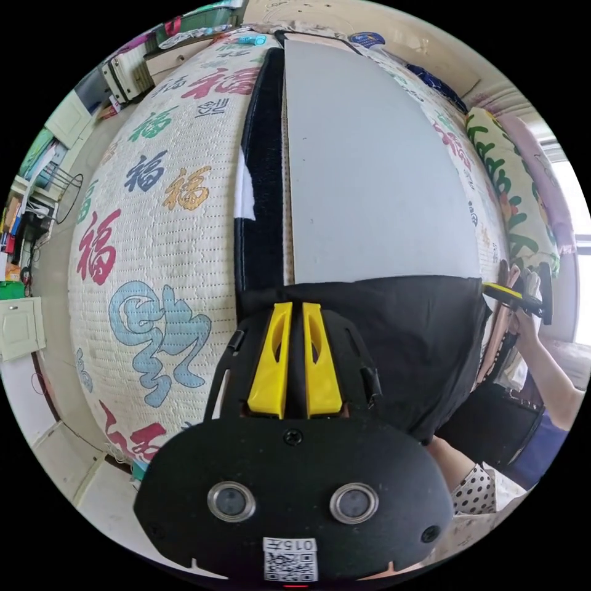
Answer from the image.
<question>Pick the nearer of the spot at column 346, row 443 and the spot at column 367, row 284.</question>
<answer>The spot at column 346, row 443.</answer>
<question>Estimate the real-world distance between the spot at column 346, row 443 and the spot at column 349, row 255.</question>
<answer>About 175 millimeters.</answer>
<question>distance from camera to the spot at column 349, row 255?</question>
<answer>About 183 millimeters.</answer>
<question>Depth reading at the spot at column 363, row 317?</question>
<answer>About 192 millimeters.</answer>
